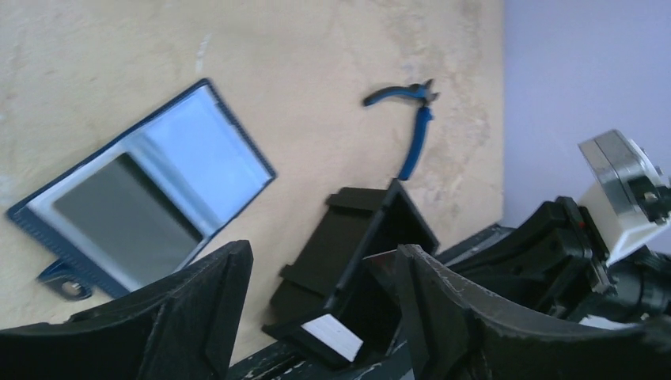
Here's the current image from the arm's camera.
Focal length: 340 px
Between the spot at pixel <501, 89> and the card holder seen at <151, 199>, the one closer to the camera is the card holder seen at <151, 199>.
The distance between the lens and the spot at pixel <562, 36> is 65.5 cm.
The z-distance from the camera to the spot at pixel <386, 361> is 46.2 cm.
Relative to the camera, the spot at pixel <406, 220> sits at a depth of 37.5 cm.
